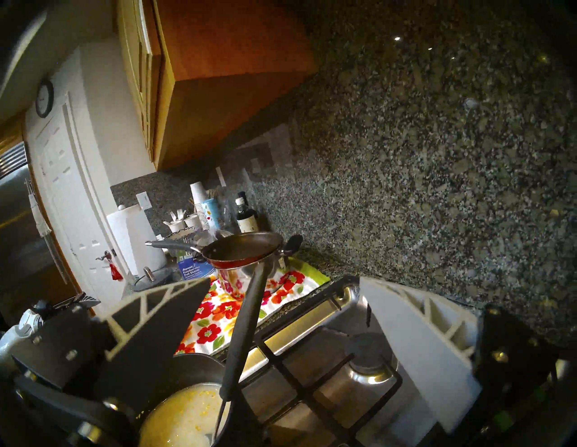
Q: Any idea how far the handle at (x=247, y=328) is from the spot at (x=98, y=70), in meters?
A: 1.900 m
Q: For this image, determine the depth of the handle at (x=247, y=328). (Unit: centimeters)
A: 18.5 cm
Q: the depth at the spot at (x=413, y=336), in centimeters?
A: 7.1 cm
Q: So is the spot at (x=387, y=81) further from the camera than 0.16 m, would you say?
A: yes
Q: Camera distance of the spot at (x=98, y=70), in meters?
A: 1.138 m
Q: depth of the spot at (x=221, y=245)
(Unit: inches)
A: 25.0 in
